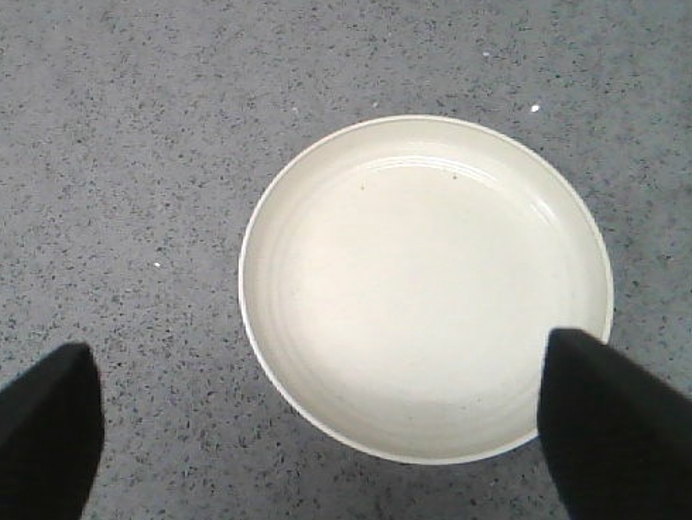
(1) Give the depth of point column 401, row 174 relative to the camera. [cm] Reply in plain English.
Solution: The depth of point column 401, row 174 is 41.1 cm.
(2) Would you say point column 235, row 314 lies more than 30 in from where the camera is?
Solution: no
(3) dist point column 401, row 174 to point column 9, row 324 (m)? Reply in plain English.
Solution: Straight-line distance, point column 401, row 174 to point column 9, row 324: 0.238 m.
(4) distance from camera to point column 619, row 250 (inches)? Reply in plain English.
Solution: The distance from the camera to point column 619, row 250 is 15.9 in.
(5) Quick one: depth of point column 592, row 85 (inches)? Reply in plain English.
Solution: Relative to the camera, point column 592, row 85 sits at a depth of 17.7 in.
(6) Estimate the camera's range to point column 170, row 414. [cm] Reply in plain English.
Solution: The z-distance from the camera to point column 170, row 414 is 37.1 cm.
